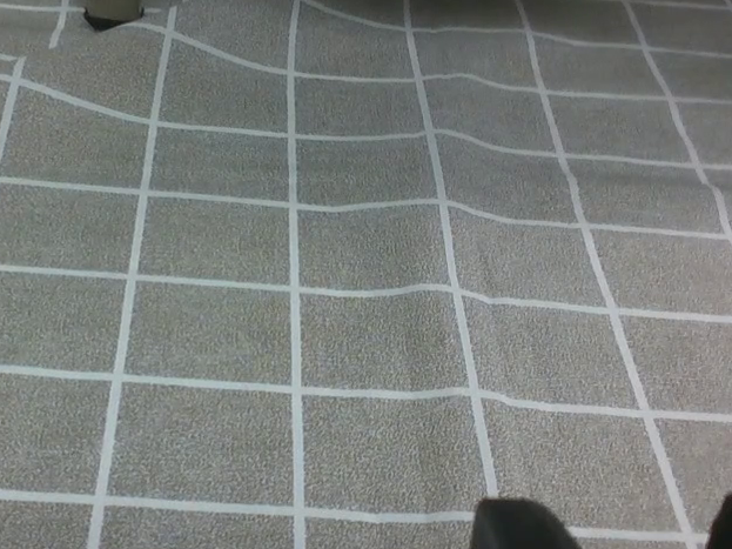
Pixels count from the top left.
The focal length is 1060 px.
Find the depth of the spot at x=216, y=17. ~404 mm.
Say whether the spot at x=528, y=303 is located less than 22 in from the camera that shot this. Yes.
